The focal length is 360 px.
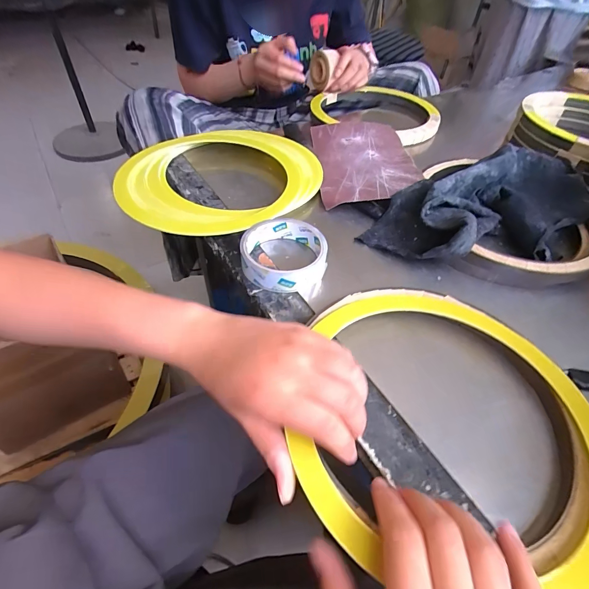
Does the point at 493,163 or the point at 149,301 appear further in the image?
the point at 493,163

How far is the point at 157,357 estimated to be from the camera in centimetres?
27.1

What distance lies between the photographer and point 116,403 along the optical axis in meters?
1.00

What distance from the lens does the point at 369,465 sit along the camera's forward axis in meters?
0.26

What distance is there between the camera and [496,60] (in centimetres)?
110.6

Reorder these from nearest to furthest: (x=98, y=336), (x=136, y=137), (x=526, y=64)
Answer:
(x=98, y=336) < (x=136, y=137) < (x=526, y=64)

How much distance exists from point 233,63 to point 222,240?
1.780 feet

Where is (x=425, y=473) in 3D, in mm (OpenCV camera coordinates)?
(92, 125, 252)

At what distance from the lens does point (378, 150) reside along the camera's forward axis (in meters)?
0.54

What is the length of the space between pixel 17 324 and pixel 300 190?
12.39 inches

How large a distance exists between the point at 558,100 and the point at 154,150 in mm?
698

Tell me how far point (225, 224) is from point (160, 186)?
116mm

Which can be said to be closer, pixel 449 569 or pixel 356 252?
pixel 449 569

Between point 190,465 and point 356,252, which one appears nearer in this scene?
point 356,252

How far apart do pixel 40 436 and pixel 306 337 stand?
0.90 metres

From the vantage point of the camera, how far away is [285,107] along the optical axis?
0.96 metres

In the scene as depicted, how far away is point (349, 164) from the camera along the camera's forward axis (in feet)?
1.71

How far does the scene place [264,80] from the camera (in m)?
0.77

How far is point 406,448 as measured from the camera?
263mm

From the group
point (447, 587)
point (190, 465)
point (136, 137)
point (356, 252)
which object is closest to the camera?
point (447, 587)

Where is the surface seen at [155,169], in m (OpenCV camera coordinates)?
(-0.177, -0.159, 0.447)

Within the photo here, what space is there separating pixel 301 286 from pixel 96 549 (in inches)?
12.85

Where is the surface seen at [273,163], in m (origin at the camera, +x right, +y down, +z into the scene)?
(-0.030, -0.192, 0.520)
